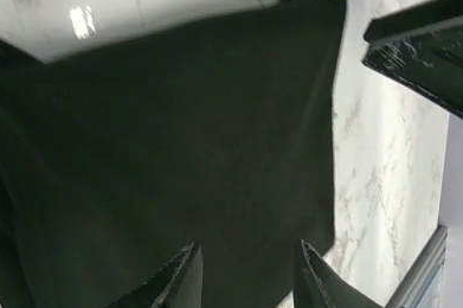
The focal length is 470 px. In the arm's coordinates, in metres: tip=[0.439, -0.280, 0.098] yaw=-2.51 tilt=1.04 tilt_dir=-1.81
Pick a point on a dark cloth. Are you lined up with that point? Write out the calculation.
Dark cloth: pixel (113, 155)
Spot straight below the gripper: (108, 208)
Gap right in the image ~ 0.005 m
Gap up in the image ~ 0.021 m
Image right, in the arm's axes = (cos(yaw), sin(yaw)) = (cos(-2.51), sin(-2.51)) = (-0.807, -0.590)
Image up, in the arm's axes = (-sin(yaw), cos(yaw)) = (0.590, -0.807)
Move = gap right * image right + gap up * image up = 0.005 * (-0.807, -0.590) + 0.021 * (0.590, -0.807) = (0.008, -0.020) m
Target = tip + move = (0.439, -0.280) + (0.008, -0.020) = (0.447, -0.300) m
Length of the move = sqrt(0.008**2 + (-0.020)**2) = 0.022 m
Lined up (within 0.02 m)? 0.022 >= 0.02, so no
